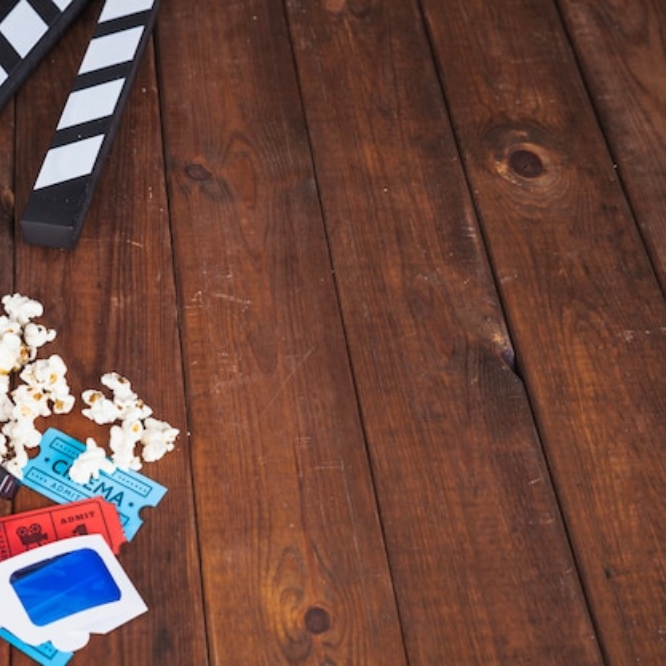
[request] How long is the blue lens near (x=64, y=586)? Don't use digits.
[reply] Two inches.
[request] What's the real length of the blue cinema ticket near (x=103, y=486), longest dimension? Don't use digits.
[reply] Three inches.
[request] How far away does the blue cinema ticket near (x=103, y=486) sit from the point where this was shot? Don't use digits.
[reply] Thirty-five inches.
